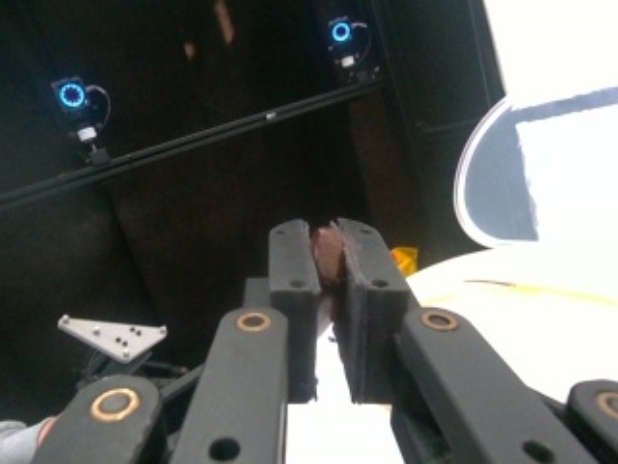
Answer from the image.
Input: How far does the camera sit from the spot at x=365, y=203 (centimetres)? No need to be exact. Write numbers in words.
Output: One hundred sixty-one centimetres.
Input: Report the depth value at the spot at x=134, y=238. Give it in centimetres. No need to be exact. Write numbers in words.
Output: One hundred twenty-two centimetres.
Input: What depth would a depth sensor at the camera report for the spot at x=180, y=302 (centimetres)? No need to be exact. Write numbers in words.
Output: One hundred twenty-nine centimetres.
